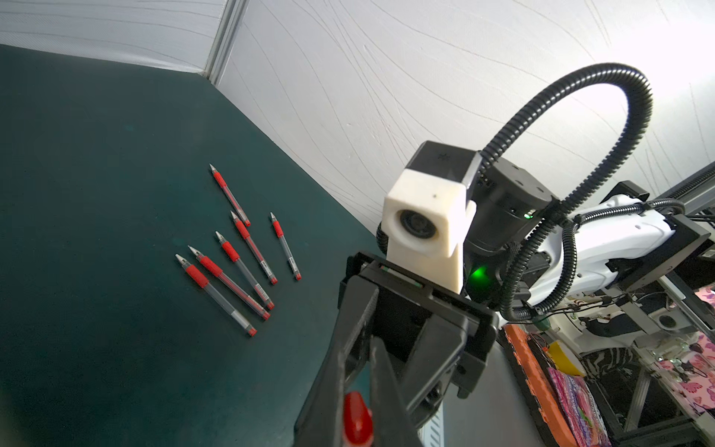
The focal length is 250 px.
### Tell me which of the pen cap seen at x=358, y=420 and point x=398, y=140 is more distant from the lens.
point x=398, y=140

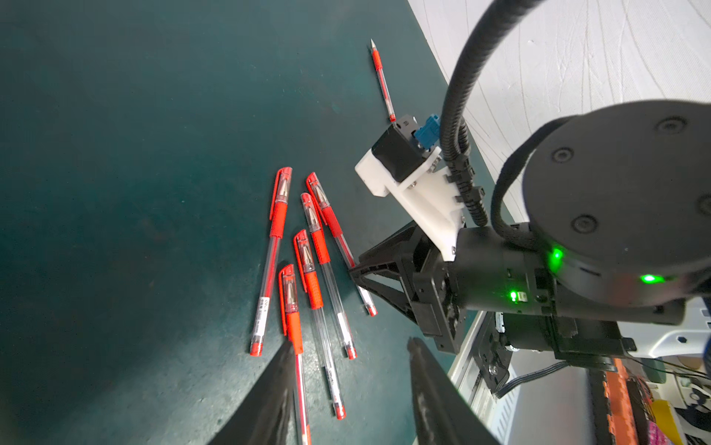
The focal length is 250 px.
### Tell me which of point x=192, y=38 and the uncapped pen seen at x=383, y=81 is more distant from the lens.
the uncapped pen seen at x=383, y=81

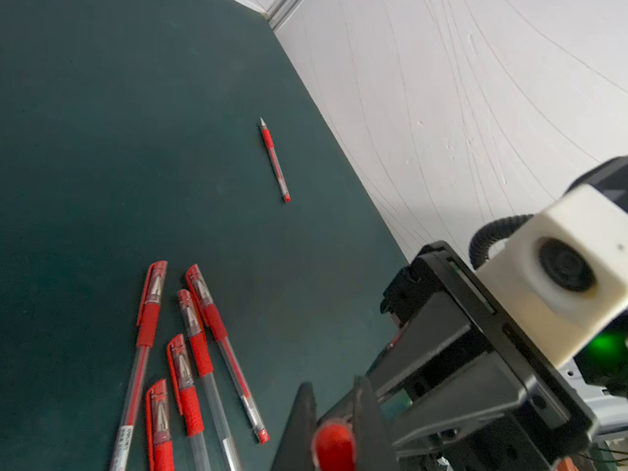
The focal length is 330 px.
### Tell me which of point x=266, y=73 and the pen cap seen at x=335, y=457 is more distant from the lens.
point x=266, y=73

